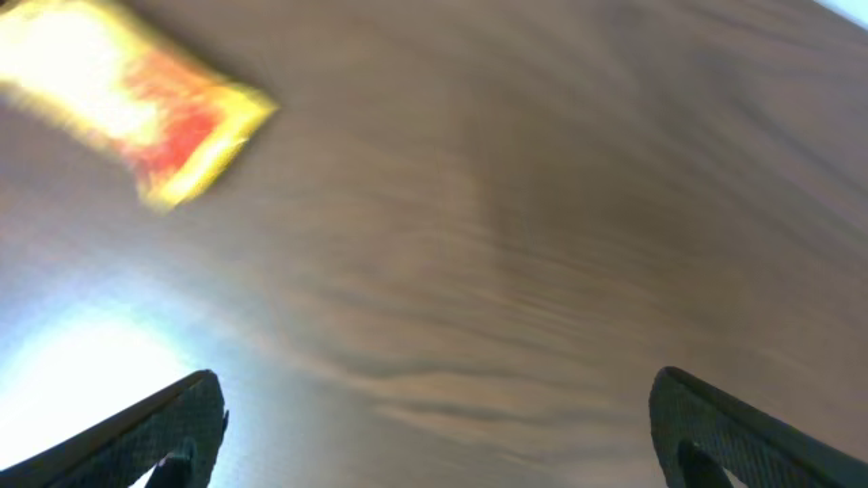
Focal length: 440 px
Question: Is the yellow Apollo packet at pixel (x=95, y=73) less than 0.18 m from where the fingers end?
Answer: No.

